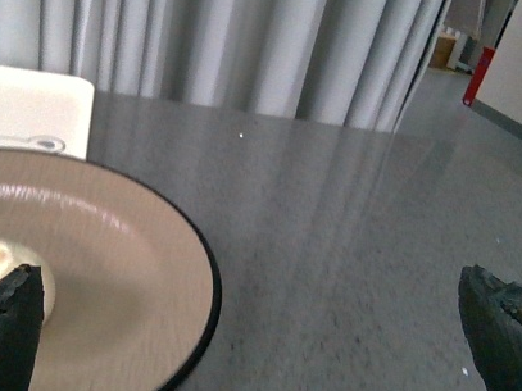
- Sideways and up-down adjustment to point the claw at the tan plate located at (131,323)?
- Left 4.1 centimeters / down 12.2 centimeters
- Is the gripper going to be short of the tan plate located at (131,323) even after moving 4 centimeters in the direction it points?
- Yep
